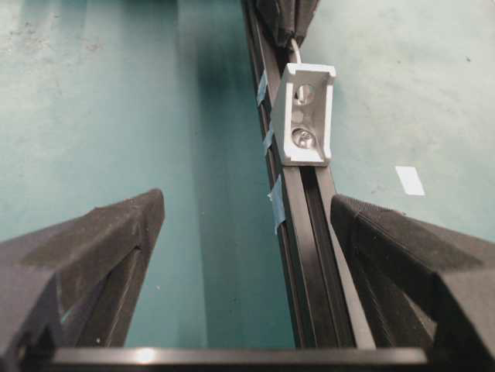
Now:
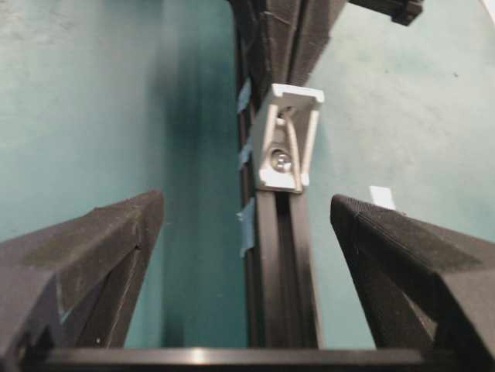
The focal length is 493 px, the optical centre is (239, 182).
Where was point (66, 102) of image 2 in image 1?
[98, 113]
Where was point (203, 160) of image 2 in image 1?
[230, 155]
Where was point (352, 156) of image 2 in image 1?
[374, 140]
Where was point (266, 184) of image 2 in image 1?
[291, 159]
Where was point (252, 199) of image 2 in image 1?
[279, 176]
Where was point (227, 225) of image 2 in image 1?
[258, 211]
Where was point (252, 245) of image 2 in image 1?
[284, 219]
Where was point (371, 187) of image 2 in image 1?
[397, 168]
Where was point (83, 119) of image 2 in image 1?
[114, 127]
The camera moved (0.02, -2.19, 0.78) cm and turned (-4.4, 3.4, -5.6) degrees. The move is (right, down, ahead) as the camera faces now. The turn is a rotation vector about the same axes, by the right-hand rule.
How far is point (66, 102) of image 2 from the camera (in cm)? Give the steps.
In image 1: (98, 113)
Lens distortion: small
With the camera's turn undone = (98, 113) rotated by (4.4, -3.4, 5.6) degrees = (73, 57)
Parallax in y = 57 - 102 = -45 px
Pixels from centre = 57 - 182 = -125 px
Depth = (focal length · move down - pixels from centre · move ahead) / parallax = (493 · (-2.19) - (-125) · 0.78) / (-45) = (-1079.67 - (-97.5)) / (-45) = -982.17 / (-45) = 21.8 cm
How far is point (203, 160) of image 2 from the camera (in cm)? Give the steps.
In image 1: (230, 155)
Lens distortion: small
With the camera's turn undone = (230, 155) rotated by (4.4, -3.4, 5.6) degrees = (205, 115)
Parallax in y = 115 - 160 = -45 px
Pixels from centre = 115 - 182 = -67 px
Depth = (focal length · move down - pixels from centre · move ahead) / parallax = (493 · (-2.19) - (-67) · 0.78) / (-45) = (-1079.67 - (-52.26)) / (-45) = -1027.41 / (-45) = 22.8 cm
